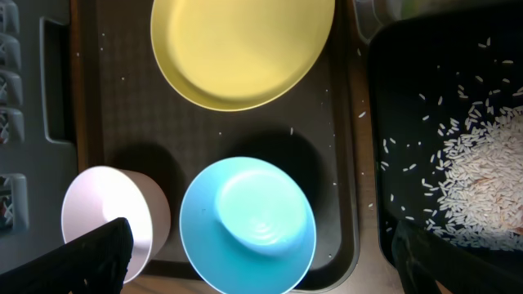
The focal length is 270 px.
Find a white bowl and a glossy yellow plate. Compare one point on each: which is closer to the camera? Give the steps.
White bowl: pixel (111, 193), depth ≈ 30.3 cm
Glossy yellow plate: pixel (237, 47), depth ≈ 26.7 cm
Depths: 26.7 < 30.3
Closer to the camera: glossy yellow plate
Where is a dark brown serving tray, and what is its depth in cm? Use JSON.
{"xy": [148, 134], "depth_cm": 30.2}
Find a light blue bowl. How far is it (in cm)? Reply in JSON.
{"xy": [248, 227], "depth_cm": 26.5}
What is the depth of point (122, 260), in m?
0.093
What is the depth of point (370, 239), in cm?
23.2
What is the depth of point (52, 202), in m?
0.309
